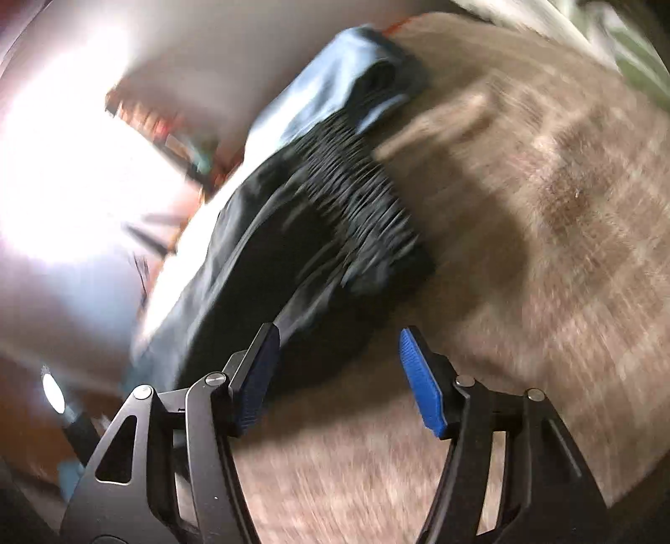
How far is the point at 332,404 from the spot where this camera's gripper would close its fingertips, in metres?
0.07

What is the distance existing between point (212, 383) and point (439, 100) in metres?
0.27

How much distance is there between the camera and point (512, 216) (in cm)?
12.9

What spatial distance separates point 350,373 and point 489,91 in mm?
265

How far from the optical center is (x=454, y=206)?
161mm

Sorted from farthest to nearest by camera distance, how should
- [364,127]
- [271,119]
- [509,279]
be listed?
[271,119] > [364,127] > [509,279]

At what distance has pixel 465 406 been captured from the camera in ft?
0.21

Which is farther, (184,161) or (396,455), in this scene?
(184,161)

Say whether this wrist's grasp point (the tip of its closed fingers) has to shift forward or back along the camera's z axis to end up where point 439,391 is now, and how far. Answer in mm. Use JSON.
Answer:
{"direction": "back", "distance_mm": 59}

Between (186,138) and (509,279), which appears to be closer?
(509,279)

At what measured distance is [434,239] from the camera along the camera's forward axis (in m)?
0.16

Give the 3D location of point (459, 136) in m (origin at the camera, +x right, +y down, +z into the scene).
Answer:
(0.099, -0.106, 0.169)

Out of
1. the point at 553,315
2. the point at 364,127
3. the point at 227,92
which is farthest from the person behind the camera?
the point at 227,92

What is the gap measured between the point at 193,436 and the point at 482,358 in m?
0.14

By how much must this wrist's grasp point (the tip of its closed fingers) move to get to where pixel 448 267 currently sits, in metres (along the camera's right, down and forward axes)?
(0.069, -0.037, 0.021)

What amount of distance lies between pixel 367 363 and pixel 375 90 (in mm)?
251

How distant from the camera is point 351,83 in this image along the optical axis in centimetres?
20.7

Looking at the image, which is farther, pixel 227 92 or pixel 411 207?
pixel 227 92

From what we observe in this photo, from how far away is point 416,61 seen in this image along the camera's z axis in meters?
0.21

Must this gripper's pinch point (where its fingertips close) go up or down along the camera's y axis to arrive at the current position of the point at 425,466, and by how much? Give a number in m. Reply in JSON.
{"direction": "down", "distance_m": 0.079}

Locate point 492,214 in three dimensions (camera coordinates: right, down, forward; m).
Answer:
(0.100, -0.035, 0.140)

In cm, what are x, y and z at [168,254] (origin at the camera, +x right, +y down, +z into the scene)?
(-41.8, -3.5, 54.6)

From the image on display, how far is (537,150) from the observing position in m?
0.12

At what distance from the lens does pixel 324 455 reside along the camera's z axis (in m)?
0.15

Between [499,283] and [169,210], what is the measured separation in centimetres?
65.7

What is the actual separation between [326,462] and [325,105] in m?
0.32

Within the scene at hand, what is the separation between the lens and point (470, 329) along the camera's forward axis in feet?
0.42
